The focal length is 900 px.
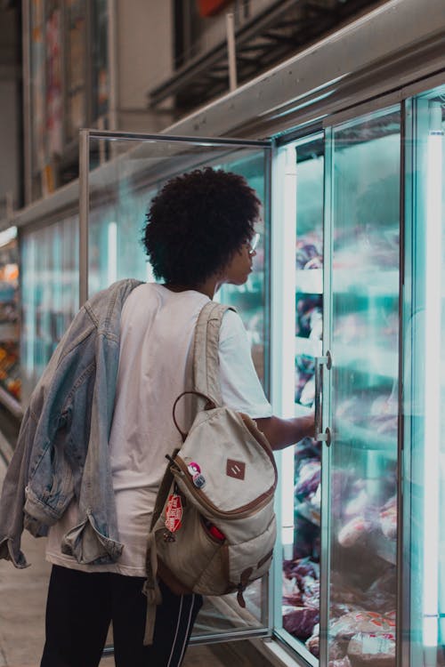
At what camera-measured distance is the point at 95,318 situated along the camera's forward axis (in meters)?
2.00

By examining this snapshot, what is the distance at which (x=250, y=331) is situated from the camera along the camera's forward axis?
3447 mm

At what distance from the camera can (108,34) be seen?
9.77m

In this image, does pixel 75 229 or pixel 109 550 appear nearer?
pixel 109 550

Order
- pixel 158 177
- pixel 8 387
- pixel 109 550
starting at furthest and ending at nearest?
1. pixel 8 387
2. pixel 158 177
3. pixel 109 550

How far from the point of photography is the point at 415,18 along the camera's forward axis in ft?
6.72

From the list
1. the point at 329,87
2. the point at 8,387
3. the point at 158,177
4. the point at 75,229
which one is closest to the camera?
the point at 329,87

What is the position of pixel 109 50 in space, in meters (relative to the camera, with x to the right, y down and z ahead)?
(-1.22, -3.07, 9.77)

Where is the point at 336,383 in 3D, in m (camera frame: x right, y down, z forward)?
(0.34, 0.15, 2.71)

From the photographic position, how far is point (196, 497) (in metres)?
1.80

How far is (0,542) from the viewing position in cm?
216

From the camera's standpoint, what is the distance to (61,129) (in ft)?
37.0

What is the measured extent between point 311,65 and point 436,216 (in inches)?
26.0

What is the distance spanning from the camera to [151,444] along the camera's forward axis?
1926 millimetres

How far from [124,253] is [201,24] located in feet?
24.6

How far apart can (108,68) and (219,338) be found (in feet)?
28.1

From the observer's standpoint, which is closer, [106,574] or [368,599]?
[106,574]

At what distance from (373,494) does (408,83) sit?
124cm

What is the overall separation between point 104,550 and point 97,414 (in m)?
0.28

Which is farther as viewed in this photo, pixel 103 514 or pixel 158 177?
pixel 158 177

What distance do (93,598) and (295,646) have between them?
135cm

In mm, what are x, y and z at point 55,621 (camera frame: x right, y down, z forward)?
(-370, 639, 2000)

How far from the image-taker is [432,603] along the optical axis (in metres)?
2.30
